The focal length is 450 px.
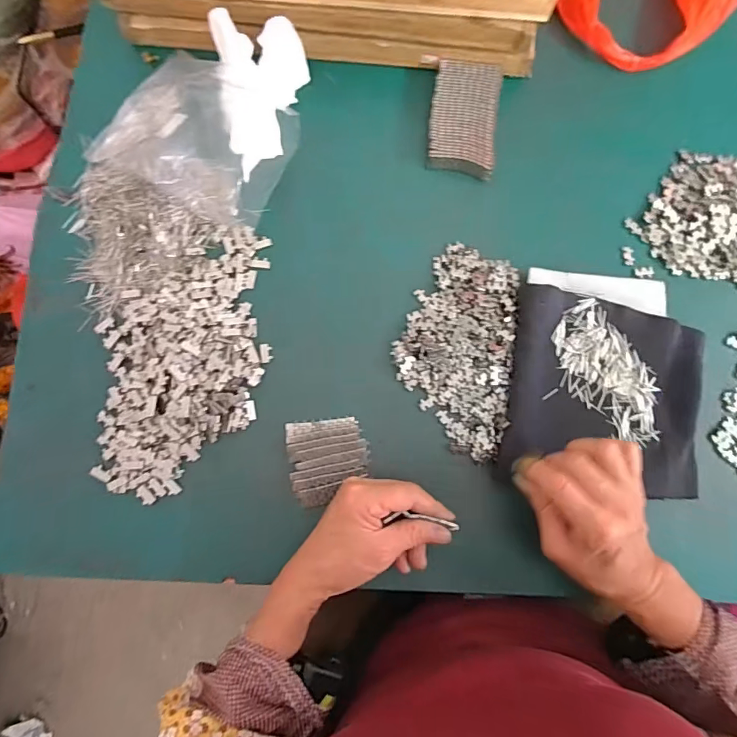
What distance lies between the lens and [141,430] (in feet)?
1.272

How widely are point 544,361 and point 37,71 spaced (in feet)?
2.862

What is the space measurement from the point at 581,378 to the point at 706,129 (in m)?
0.307

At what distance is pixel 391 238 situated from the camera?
445 mm

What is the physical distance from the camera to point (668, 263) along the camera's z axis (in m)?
0.452

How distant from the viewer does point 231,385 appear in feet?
1.318

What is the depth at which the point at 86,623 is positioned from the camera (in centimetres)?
100.6

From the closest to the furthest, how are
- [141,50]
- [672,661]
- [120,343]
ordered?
[672,661] → [120,343] → [141,50]

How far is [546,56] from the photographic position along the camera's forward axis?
1.558 ft

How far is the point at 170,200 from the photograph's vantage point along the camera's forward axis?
1.369 feet

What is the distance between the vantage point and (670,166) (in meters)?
0.466

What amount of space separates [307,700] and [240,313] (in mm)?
315

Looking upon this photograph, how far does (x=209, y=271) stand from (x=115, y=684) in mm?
1040

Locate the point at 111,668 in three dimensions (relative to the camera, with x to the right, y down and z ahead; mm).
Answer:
(-559, 654, 991)

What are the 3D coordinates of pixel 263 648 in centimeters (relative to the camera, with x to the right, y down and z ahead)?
(-7.7, 20.6, 33.4)

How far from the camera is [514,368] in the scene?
1.385 ft

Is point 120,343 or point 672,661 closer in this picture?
point 672,661

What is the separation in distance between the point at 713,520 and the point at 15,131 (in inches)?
47.14

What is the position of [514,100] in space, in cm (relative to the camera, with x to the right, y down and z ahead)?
(15.1, -27.8, 47.2)

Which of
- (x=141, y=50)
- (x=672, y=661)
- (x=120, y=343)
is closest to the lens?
(x=672, y=661)

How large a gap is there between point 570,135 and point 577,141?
10 mm

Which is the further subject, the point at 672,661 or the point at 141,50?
the point at 141,50

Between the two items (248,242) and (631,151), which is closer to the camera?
(248,242)
